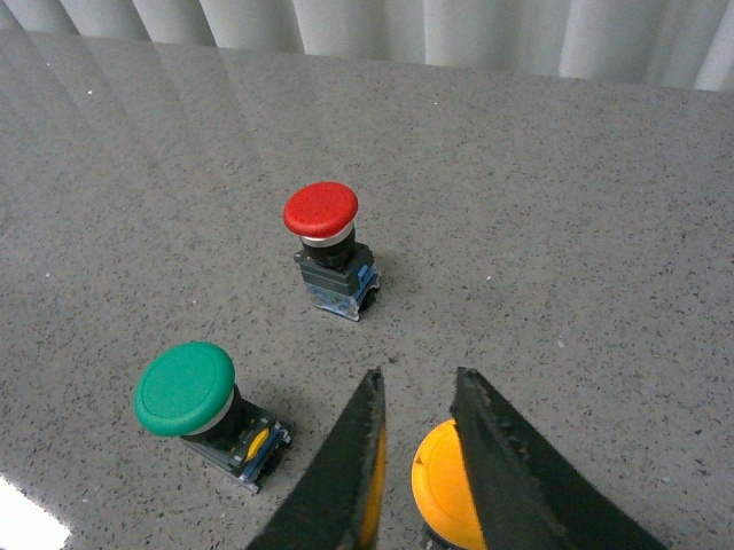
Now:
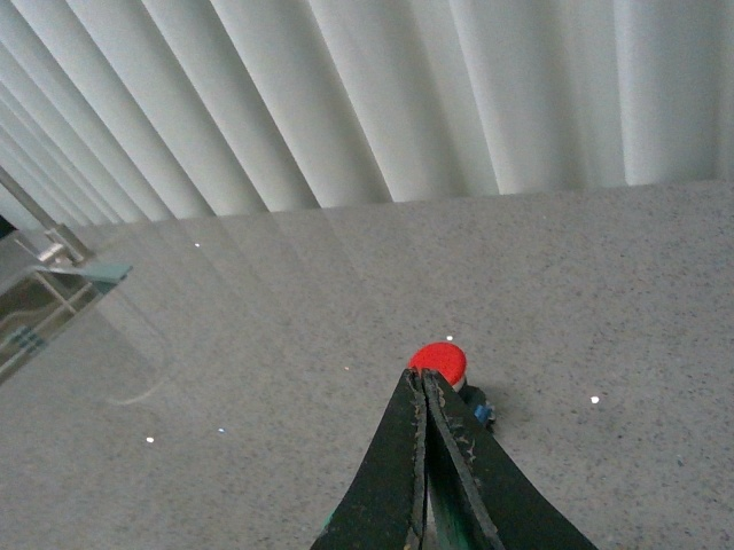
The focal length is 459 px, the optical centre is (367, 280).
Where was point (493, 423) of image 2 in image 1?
[377, 292]
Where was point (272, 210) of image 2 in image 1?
[155, 40]
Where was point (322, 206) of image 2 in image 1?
[219, 46]
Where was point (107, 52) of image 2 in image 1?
out of view
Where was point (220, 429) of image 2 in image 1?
[47, 273]
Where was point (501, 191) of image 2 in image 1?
[428, 61]
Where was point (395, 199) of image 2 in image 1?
[307, 51]
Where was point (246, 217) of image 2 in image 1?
[119, 42]
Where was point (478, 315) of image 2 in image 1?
[380, 182]
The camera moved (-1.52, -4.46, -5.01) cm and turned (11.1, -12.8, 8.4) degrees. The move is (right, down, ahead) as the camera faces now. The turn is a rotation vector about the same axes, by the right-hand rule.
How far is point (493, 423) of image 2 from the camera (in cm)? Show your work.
In image 1: (377, 292)
Lens distortion: small
With the camera's turn undone = (377, 292) rotated by (-11.1, 12.8, -8.4) degrees = (492, 375)
Disparity in y = 375 - 423 = -48 px
Pixels from centre = 375 - 280 = 95 px
Depth = (focal length × move down - pixels from centre × move ahead) / disparity = (459 × (-4.46) - 95 × (-5.01)) / (-48) = (-2047.14 - (-475.95)) / (-48) = -1571.19 / (-48) = 32.7 cm
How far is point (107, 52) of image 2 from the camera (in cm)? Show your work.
In image 1: out of view, so can't triangulate
Depth by eye ≈ 65.8 cm
